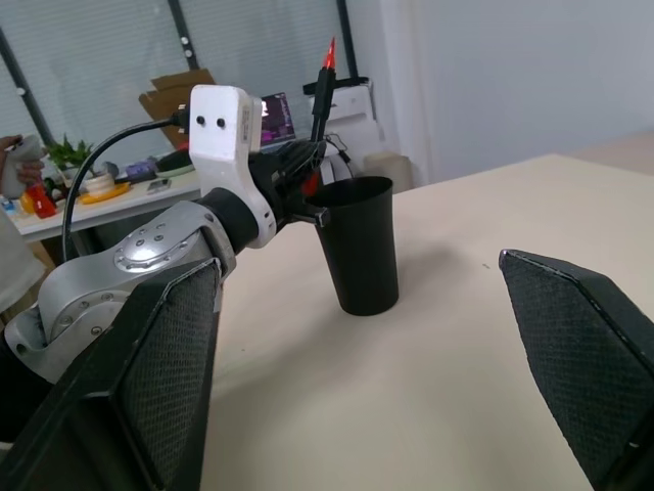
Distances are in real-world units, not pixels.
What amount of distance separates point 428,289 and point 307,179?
0.497 ft

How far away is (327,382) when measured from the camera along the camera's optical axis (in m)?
0.29

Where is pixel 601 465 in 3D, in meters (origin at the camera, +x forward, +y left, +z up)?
(0.067, -0.046, -0.036)

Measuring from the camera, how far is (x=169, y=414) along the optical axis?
0.07m

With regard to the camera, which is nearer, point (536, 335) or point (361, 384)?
point (536, 335)

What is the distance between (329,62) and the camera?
0.36 metres

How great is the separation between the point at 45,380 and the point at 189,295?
0.622 feet

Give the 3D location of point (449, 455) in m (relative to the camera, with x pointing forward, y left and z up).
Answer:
(0.216, -0.068, -0.113)

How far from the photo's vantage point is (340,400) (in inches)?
10.73

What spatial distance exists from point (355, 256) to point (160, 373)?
0.28 meters

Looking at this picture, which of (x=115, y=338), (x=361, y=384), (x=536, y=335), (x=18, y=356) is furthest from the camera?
(x=361, y=384)

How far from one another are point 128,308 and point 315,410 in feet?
0.73

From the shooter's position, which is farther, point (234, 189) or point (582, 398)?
point (234, 189)

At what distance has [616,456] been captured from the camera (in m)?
0.06

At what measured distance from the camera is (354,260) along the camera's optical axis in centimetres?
34.2

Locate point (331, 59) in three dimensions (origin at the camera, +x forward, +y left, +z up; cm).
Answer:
(36.3, -0.9, 16.7)

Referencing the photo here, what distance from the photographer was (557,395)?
0.08m

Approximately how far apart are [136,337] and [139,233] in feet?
0.65

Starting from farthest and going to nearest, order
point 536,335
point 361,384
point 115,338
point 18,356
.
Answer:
point 361,384 > point 18,356 > point 536,335 > point 115,338

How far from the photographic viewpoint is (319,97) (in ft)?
1.14

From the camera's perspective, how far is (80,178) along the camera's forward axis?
0.971 ft

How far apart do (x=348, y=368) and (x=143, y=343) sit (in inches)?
10.06

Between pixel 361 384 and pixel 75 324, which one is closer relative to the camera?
pixel 75 324
